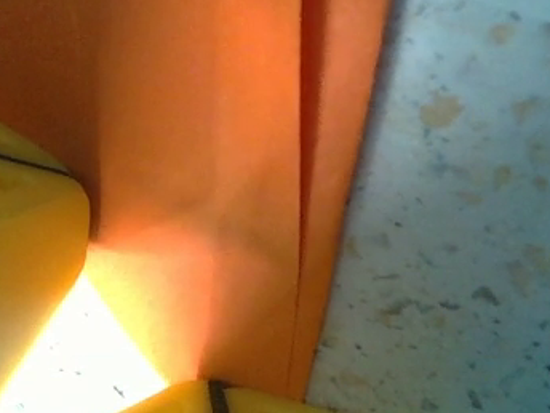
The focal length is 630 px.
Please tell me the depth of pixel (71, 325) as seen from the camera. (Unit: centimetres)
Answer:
10.3
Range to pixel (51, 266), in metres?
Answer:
0.075
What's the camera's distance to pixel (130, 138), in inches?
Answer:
2.9
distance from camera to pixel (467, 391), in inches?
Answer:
2.8
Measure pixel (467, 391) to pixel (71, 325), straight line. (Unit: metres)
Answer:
0.064
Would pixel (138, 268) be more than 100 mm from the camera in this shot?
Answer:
no
